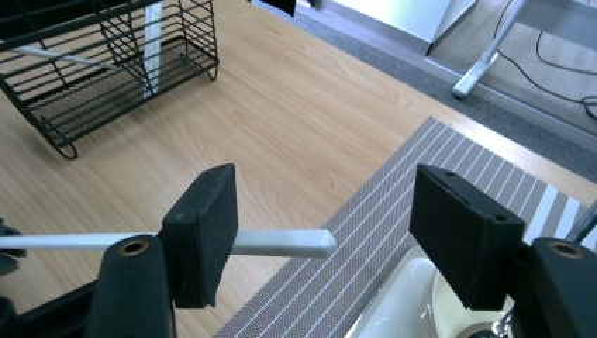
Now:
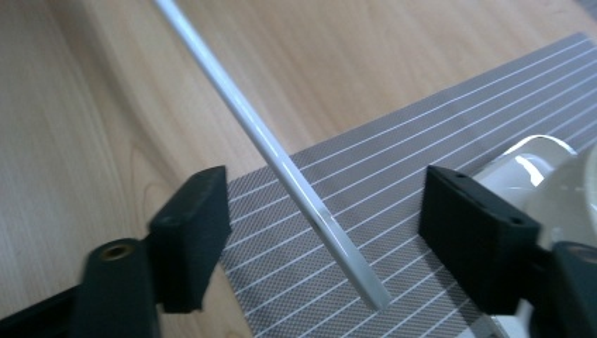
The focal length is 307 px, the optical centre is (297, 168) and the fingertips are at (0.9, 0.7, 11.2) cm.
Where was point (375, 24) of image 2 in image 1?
[249, 183]
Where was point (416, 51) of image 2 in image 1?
[291, 194]
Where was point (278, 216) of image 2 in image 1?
out of view
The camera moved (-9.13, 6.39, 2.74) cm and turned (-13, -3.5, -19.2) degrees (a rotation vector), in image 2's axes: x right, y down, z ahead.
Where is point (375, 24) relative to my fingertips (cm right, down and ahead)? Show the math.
Match in image 1: (249, 183)
Lens distortion: small
Without the rotation = (249, 183) rotated by (13, 3.5, 19.2) degrees = (276, 100)
Shift in x = 276 − 375 = -99 px
Pixels from centre = 276 − 297 = -21 px
Depth = (focal length × move right − pixels from centre × move ahead) / shift = (307 × (-9.13) − (-21) × 2.74) / (-99) = (-2802.91 − (-57.54)) / (-99) = -2745.37 / (-99) = 27.7 cm
Right of the camera = (x − centre x) × depth / focal length = (375 − 297) × 27.7 / 307 = 7.0 cm
Down from the camera = (y − centre y) × depth / focal length = (24 − 168) × 27.7 / 307 = -13.0 cm
Offset = (right, down, depth) − fingertips = (7.0, -13.0, 27.7) − (0.9, 0.7, 11.2) = (6.1, -13.7, 16.5) cm
Would closing now pinch that exact spot? no
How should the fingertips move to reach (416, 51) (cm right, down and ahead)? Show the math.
Match in image 1: (291, 194)
Lens distortion: small
Without the rotation = (291, 194) rotated by (13, 3.5, 19.2) degrees = (313, 125)
Shift in x = 313 − 416 = -103 px
Pixels from centre = 313 − 297 = 16 px
Depth = (focal length × move right − pixels from centre × move ahead) / shift = (307 × (-9.13) − 16 × 2.74) / (-103) = (-2802.91 − 43.84) / (-103) = -2846.75 / (-103) = 27.6 cm
Right of the camera = (x − centre x) × depth / focal length = (416 − 297) × 27.6 / 307 = 10.7 cm
Down from the camera = (y − centre y) × depth / focal length = (51 − 168) × 27.6 / 307 = -10.5 cm
Offset = (right, down, depth) − fingertips = (10.7, -10.5, 27.6) − (0.9, 0.7, 11.2) = (9.8, -11.2, 16.4) cm
Would closing now pinch that exact spot? no
